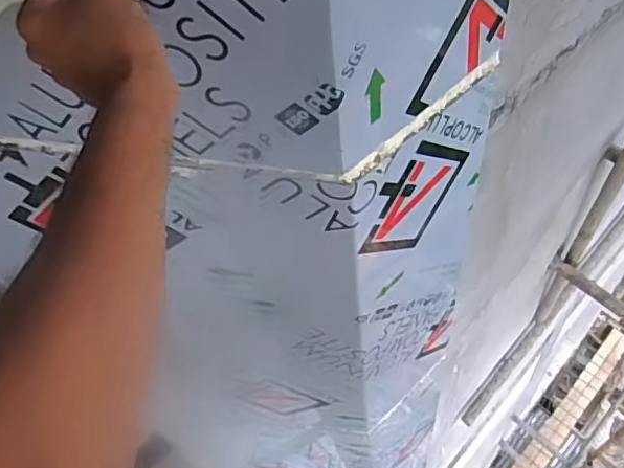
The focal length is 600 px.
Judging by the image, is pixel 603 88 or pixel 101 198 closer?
pixel 101 198

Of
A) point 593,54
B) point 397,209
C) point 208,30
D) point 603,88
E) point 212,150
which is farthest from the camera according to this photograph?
point 603,88

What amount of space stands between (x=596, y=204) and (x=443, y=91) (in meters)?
1.429

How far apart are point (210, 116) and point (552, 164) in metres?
0.967

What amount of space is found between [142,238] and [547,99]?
0.855 m

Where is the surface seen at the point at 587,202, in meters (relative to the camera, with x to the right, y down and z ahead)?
(0.899, -0.102, 1.839)

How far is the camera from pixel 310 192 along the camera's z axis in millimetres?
603

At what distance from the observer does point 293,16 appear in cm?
42.7

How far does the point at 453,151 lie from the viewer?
0.712 metres

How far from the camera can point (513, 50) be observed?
30.24 inches

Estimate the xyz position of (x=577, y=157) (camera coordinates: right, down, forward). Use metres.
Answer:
(0.665, -0.192, 1.416)

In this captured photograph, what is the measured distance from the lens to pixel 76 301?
0.993ft

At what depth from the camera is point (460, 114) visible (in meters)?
0.665

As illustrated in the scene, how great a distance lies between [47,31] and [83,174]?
10.2cm

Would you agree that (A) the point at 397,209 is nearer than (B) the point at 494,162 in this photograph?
Yes

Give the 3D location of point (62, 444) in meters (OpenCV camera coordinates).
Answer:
(-0.102, 0.088, 0.273)

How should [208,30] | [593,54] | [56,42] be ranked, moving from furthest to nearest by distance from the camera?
[593,54], [208,30], [56,42]

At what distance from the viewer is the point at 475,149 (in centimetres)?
76.0

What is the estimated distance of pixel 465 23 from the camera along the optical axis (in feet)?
1.855

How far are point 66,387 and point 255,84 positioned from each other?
0.287 metres

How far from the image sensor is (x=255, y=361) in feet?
7.052

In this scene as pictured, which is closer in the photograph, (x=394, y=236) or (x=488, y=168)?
(x=394, y=236)

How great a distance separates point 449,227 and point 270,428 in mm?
1634
